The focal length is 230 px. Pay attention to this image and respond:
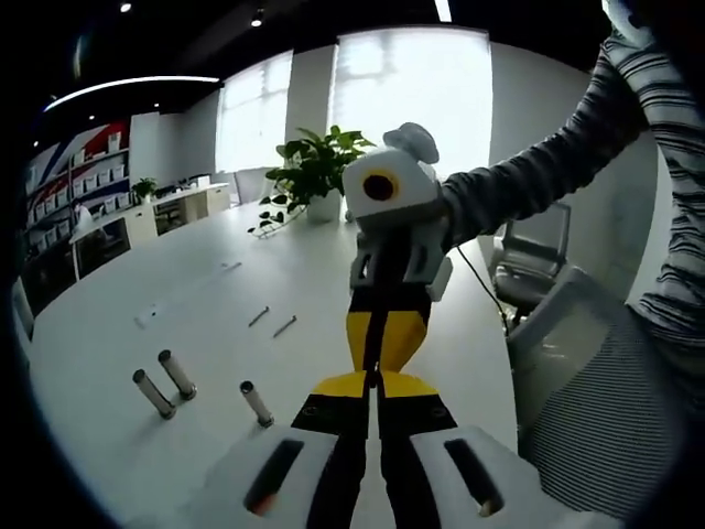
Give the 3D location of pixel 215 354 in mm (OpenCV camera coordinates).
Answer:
(-210, 116, 256)

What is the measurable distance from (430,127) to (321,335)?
2.449 meters

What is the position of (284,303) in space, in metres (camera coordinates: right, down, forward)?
(-0.143, 0.057, 0.382)

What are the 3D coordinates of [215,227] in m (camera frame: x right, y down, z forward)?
(-0.611, -0.171, 0.780)

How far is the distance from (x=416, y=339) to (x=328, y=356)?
7.13 inches

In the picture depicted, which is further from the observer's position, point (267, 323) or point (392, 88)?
point (392, 88)

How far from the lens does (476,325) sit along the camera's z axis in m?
0.353

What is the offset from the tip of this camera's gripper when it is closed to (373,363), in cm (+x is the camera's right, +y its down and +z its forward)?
(0.0, 0.0, 2.3)

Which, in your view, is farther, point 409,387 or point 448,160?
point 448,160

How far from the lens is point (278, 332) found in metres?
0.316

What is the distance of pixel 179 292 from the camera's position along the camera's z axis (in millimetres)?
371

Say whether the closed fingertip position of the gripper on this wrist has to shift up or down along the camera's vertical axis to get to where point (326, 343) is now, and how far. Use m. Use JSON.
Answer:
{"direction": "down", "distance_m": 0.042}

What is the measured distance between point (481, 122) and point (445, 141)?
1.540 feet

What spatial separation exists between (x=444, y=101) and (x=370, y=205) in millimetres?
2532

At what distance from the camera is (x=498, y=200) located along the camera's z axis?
235 mm

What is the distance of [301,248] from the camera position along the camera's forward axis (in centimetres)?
61.0

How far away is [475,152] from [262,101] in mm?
3014

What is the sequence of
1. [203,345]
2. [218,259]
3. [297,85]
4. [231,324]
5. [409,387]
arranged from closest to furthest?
[409,387]
[203,345]
[231,324]
[218,259]
[297,85]

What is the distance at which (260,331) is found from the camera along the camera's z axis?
31.3 centimetres

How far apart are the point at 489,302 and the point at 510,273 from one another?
0.890m

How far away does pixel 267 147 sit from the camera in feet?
9.198

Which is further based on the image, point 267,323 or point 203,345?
point 267,323

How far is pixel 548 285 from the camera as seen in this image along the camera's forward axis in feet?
3.385

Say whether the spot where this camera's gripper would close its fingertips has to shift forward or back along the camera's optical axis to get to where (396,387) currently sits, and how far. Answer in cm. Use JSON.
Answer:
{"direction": "back", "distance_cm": 1.9}

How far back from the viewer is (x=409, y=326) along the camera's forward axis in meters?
0.139

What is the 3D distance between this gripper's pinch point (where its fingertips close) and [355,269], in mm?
98

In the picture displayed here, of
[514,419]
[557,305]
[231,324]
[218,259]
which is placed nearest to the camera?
[514,419]
